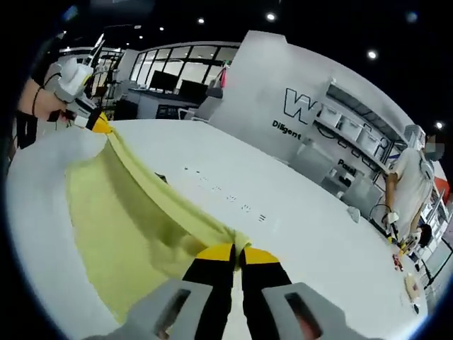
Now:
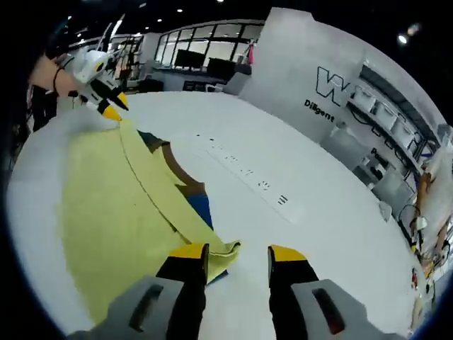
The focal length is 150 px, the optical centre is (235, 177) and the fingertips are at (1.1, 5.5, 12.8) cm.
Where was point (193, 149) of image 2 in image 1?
[184, 182]
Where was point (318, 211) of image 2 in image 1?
[292, 223]
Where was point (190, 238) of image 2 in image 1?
[206, 243]
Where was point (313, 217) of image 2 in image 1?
[288, 227]
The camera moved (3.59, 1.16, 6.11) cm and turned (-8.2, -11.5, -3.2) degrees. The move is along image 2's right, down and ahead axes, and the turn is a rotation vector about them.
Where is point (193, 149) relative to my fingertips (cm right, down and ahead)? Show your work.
In image 1: (184, 182)
Lens distortion: small
Without the rotation = (184, 182) rotated by (8.2, 11.5, 3.2) degrees = (216, 159)
Shift in x = 216 - 193 = 23 px
Pixels from centre = 216 - 235 = -19 px
Depth = (focal length * move right - pixels from centre * move ahead) / shift = (150 * 3.59 - (-19) * 6.11) / 23 = (538.5 - (-116.09)) / 23 = 654.59 / 23 = 28.5 cm
Right of the camera ~ -8.2 cm
Down from the camera ~ -5.6 cm
From the fingertips = (right, down, depth) - fingertips = (-8.2, -5.6, 28.5) - (1.1, 5.5, 12.8) = (-9.3, -11.1, 15.7) cm
Between the fingers? no
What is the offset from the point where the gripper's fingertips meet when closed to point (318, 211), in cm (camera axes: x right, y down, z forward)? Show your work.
In image 1: (292, 223)
Lens distortion: too large to triangulate
Depth by eye ~ 26.5 cm
Right of the camera ~ 17.0 cm
Down from the camera ~ 6.9 cm
From the fingertips = (right, down, depth) - fingertips = (17.0, 6.9, 26.5) - (1.1, 5.5, 12.8) = (15.9, 1.4, 13.7) cm
Between the fingers? no
